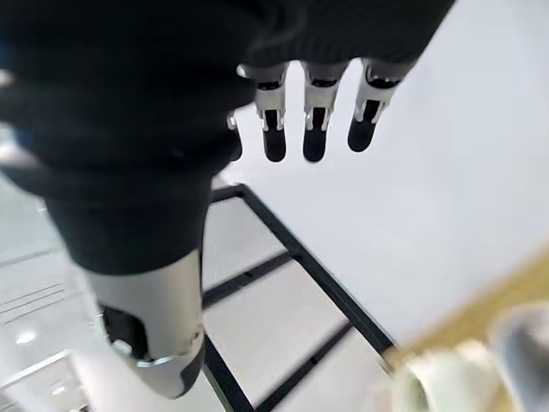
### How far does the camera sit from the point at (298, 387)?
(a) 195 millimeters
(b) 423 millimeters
(b) 423 millimeters

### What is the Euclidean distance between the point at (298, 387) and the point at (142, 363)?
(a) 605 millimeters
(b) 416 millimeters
(b) 416 millimeters

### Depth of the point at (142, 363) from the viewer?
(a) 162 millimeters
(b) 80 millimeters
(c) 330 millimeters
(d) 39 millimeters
(b) 80 millimeters

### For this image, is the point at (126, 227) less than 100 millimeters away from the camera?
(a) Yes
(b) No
(a) Yes

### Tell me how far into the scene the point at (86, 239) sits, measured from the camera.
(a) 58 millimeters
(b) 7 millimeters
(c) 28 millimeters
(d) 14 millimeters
(a) 58 millimeters

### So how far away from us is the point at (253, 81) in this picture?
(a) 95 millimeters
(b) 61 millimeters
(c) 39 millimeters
(b) 61 millimeters

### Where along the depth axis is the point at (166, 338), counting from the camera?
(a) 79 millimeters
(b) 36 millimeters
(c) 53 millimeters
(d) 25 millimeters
(a) 79 millimeters

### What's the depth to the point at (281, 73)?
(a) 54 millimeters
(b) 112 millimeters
(b) 112 millimeters

